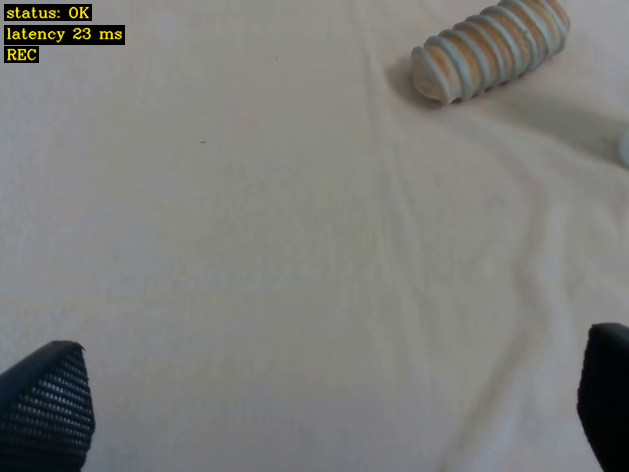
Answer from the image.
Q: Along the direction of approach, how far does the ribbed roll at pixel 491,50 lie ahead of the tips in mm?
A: 389 mm in the pointing direction.
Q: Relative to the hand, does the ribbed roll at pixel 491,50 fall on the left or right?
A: Right, that's it.
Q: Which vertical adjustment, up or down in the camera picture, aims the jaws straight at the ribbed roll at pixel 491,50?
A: In the picture, up.
